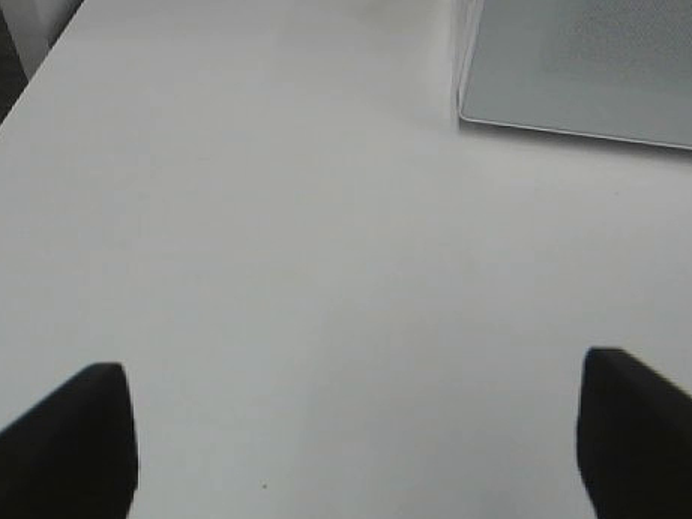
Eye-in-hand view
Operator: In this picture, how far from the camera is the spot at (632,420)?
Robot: 10.2 cm.
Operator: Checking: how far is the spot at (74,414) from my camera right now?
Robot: 10.1 cm.
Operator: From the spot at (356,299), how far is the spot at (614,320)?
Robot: 15.1 cm.
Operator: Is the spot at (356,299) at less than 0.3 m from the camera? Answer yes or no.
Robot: No.
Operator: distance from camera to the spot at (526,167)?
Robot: 51.3 cm.
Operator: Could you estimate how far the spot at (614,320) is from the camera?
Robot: 43.3 cm.
